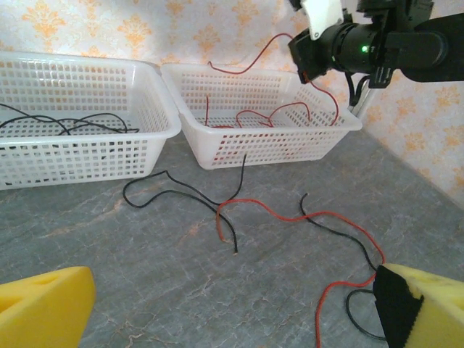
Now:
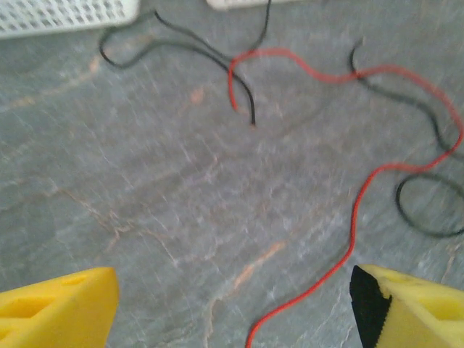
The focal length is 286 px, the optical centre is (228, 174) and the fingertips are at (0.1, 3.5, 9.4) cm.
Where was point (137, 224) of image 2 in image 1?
[147, 331]
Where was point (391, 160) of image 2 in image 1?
[339, 278]
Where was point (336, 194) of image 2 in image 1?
[301, 305]
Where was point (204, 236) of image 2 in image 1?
[202, 342]
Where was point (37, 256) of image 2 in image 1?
out of view
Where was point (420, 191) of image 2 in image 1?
[363, 303]
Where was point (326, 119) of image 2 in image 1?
[288, 248]
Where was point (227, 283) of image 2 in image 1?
out of view
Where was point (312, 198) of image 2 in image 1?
[283, 308]
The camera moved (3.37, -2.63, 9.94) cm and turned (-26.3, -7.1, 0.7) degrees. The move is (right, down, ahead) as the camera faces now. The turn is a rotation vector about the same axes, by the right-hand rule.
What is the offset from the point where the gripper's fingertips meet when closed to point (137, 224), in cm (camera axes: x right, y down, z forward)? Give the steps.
Same point in image 1: (147, 331)
Lens distortion: small
With the camera's turn undone = (147, 331) rotated by (26.3, 7.1, -0.7) degrees = (193, 185)
Shift in x = 193 - 137 = 56 px
Pixels from centre = 193 - 228 = -35 px
Depth = (focal length × move right - pixels from centre × move ahead) / shift = (286 × 3.37 - (-35) × 9.94) / 56 = (963.82 - (-347.9)) / 56 = 1311.72 / 56 = 23.4 cm
Right of the camera = (x - centre x) × depth / focal length = (137 - 228) × 23.4 / 286 = -7.4 cm
Down from the camera = (y - centre y) × depth / focal length = (224 - 174) × 23.4 / 286 = 4.1 cm
From the fingertips = (right, down, depth) - fingertips = (-7.4, 4.1, 23.4) - (0.1, 3.5, 9.4) = (-7.5, 0.6, 14.0) cm
Is that point where the fingertips would close? no
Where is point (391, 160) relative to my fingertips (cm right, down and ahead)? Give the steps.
Same point in image 1: (339, 278)
Lens distortion: small, but the shift is too small to rely on once the turn is undone
Estimated depth ≈ 28.6 cm
Right of the camera ≈ 16.5 cm
Down from the camera ≈ -1.4 cm
From the fingertips = (right, down, depth) - fingertips = (16.5, -1.4, 28.6) - (0.1, 3.5, 9.4) = (16.4, -4.9, 19.2) cm
Is that point where the fingertips would close? no
